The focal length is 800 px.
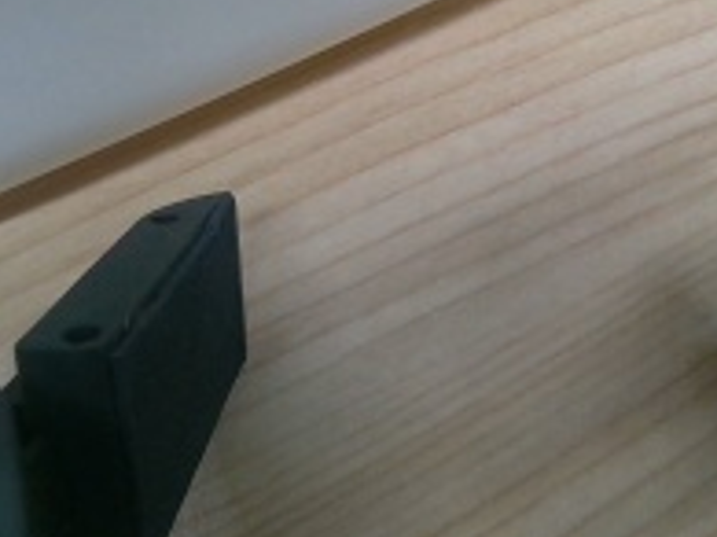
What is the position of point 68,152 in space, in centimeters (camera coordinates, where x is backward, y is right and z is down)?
(-11.0, -3.9, -1.6)

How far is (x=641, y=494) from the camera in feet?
0.325

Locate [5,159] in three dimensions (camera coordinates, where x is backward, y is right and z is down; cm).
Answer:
(-10.6, -4.5, -1.4)

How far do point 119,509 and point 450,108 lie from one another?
7.9 cm

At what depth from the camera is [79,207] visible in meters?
0.120

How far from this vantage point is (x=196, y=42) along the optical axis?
0.341 feet

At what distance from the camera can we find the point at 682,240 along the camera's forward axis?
113 millimetres

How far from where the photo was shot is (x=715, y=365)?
10.5cm

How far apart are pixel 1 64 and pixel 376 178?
5.2 cm

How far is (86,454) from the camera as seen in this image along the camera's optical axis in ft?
0.223

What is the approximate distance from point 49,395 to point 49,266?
2.12 inches

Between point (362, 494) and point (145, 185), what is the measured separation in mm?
55

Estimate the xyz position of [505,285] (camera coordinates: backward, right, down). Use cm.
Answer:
(-11.2, 2.1, 0.2)

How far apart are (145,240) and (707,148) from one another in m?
0.085

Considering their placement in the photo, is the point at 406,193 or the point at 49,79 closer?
the point at 49,79

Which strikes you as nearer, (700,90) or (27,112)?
(27,112)

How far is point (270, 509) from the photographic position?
0.102 metres

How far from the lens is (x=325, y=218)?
0.385ft

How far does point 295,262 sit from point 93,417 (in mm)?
51

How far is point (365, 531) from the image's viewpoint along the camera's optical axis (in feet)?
0.327

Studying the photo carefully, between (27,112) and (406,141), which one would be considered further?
(406,141)
